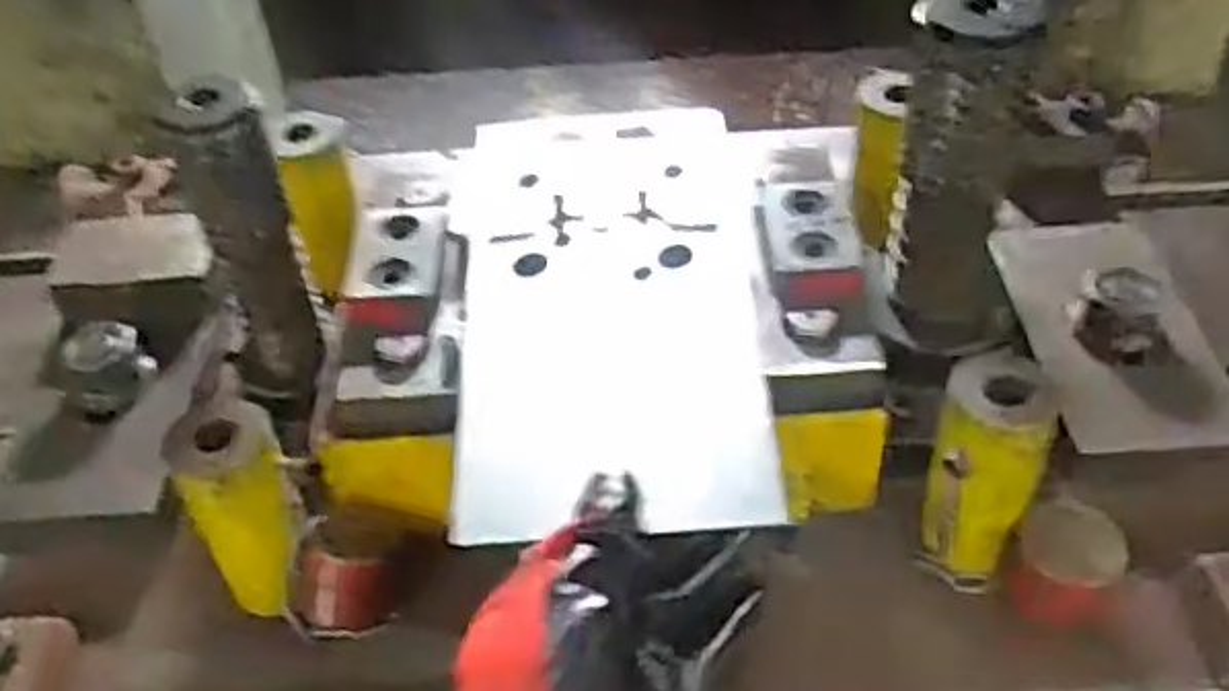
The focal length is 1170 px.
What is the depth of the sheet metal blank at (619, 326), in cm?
51.0
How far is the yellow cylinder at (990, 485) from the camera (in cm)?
47.2
